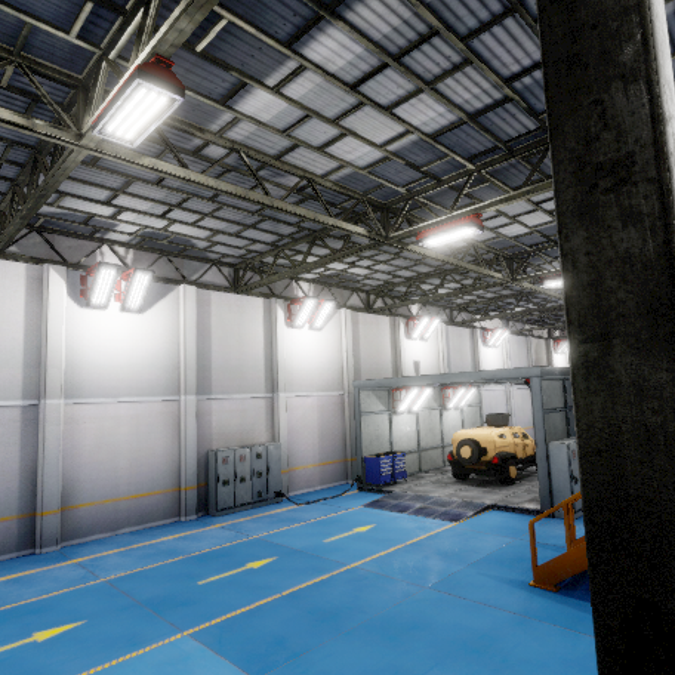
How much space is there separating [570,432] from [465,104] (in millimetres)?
11513

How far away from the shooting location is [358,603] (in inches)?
343

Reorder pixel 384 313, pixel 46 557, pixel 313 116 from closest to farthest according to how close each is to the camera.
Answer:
pixel 313 116 → pixel 46 557 → pixel 384 313

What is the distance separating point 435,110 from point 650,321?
8.48 metres

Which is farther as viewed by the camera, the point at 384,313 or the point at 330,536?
the point at 384,313

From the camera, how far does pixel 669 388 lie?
1.70 m

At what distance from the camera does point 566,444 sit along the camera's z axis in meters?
13.7

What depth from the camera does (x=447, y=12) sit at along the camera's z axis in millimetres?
6772

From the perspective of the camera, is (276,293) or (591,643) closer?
(591,643)

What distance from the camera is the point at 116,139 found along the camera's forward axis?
277 inches

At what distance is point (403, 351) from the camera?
983 inches

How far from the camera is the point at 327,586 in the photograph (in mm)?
9573

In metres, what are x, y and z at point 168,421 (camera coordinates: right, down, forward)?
(-5.63, 2.82, 16.04)

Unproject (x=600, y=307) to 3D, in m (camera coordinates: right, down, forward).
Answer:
(1.08, -0.12, 1.90)

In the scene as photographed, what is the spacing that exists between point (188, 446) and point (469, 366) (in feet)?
63.6

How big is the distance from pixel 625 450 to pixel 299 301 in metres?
18.9

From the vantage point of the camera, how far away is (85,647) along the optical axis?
25.2 feet

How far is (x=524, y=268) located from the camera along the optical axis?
19.3 metres

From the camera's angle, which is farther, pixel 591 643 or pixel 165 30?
pixel 591 643

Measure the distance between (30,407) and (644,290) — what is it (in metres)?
15.3

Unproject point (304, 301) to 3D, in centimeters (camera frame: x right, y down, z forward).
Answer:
(-132, -147, 1959)

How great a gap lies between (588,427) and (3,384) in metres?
15.0

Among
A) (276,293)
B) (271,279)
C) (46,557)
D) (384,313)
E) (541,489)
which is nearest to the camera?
(46,557)
